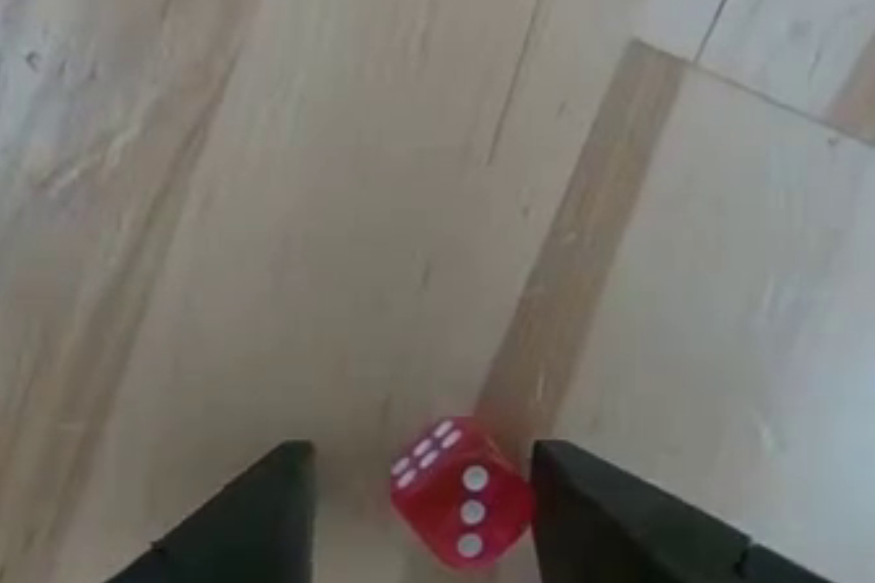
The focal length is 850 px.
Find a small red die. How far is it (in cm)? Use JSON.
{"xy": [454, 490], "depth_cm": 10.5}
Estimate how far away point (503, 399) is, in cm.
11.1
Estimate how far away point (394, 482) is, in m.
0.109
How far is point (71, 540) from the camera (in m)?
0.109
